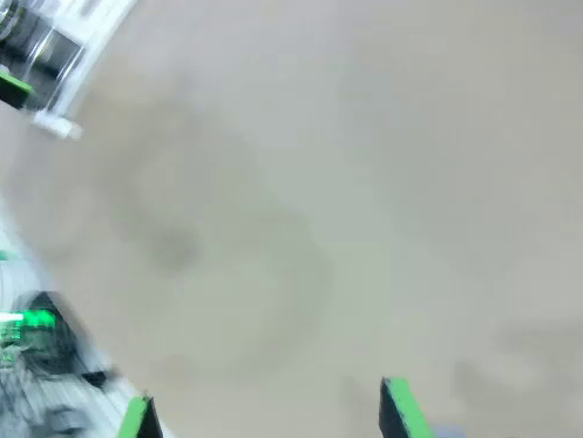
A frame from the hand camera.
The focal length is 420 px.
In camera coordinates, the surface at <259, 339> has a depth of 32.1 centimeters.
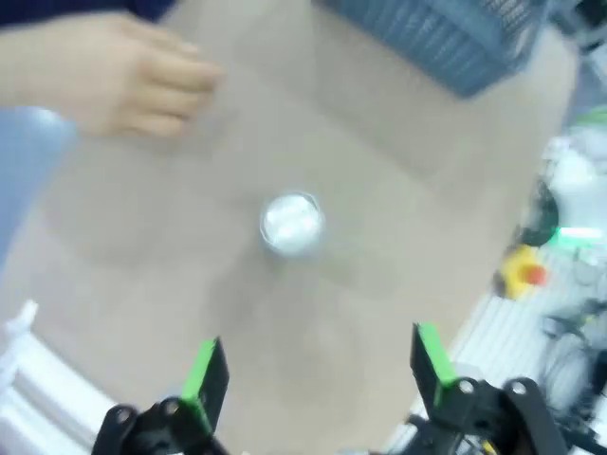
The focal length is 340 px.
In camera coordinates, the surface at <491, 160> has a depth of 44.3 centimeters.
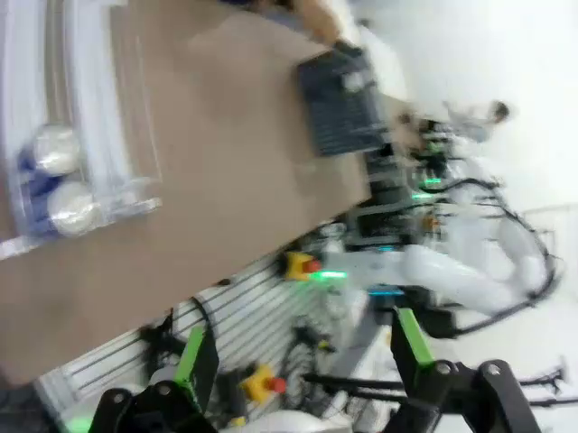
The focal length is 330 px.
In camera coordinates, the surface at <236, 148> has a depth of 63.3 centimeters.
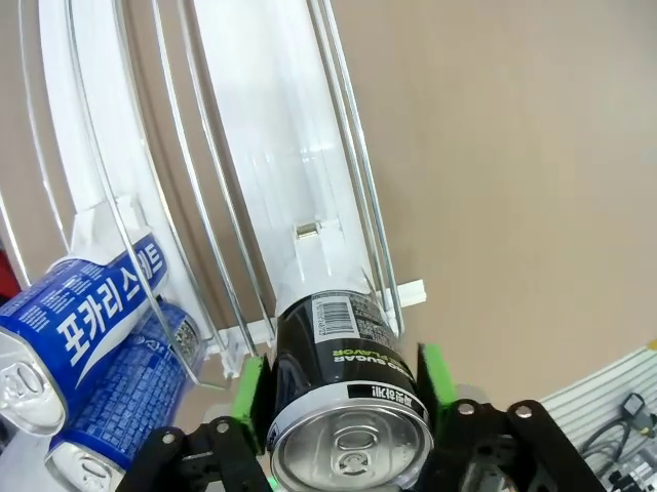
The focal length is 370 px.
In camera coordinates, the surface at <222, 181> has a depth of 21.6 centimeters.
